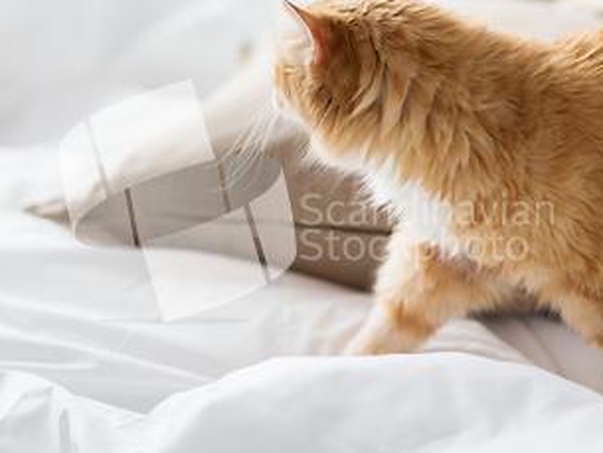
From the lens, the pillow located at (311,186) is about 64.0 centimeters away.
